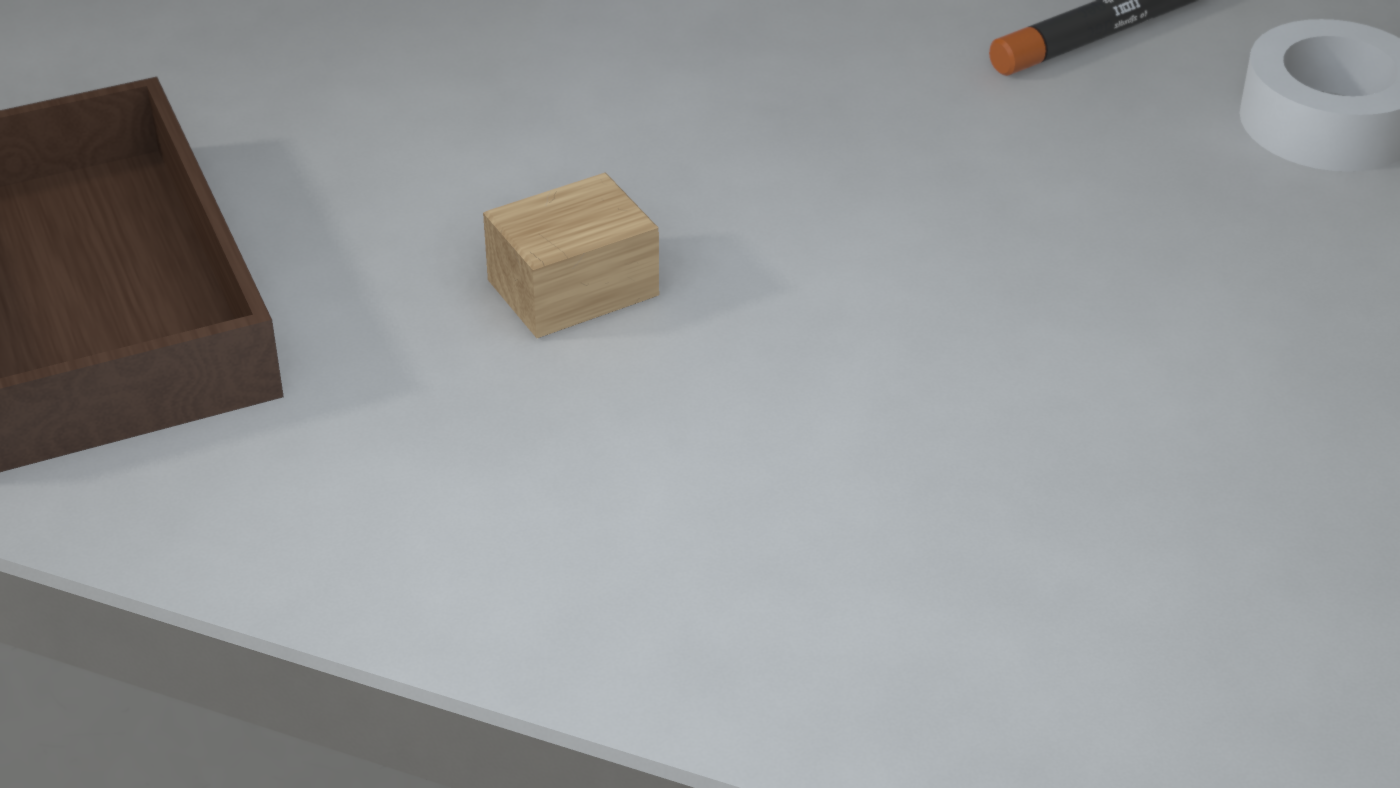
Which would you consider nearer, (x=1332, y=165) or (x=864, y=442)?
(x=864, y=442)

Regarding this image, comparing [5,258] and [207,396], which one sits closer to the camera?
[207,396]

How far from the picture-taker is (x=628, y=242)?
0.58 metres

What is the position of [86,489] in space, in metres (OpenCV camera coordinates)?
(-0.145, 0.023, 0.539)

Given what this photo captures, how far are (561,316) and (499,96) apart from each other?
113 mm

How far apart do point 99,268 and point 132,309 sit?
0.069 feet

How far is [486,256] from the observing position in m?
0.59

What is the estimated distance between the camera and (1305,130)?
637mm

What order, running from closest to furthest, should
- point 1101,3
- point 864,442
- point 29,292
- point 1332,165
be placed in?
point 864,442 → point 29,292 → point 1332,165 → point 1101,3

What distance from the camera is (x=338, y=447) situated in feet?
1.81

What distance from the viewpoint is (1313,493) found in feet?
1.77

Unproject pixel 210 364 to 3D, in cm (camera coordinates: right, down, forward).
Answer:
(-11.8, -0.7, 54.9)

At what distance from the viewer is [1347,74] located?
667mm

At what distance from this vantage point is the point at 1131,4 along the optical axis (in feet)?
2.27

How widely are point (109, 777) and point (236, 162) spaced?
86.6 centimetres

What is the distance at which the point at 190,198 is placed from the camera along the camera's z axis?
1.978 ft

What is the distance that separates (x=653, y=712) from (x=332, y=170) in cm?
22.2

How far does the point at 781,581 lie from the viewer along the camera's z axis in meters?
0.52

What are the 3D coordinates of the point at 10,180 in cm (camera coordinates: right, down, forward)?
(-19.0, -5.9, 62.7)

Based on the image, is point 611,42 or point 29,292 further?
point 611,42

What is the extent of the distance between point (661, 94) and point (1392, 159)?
0.689ft

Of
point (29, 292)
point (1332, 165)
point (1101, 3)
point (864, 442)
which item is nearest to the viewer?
point (864, 442)

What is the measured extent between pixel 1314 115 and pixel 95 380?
33.6 cm
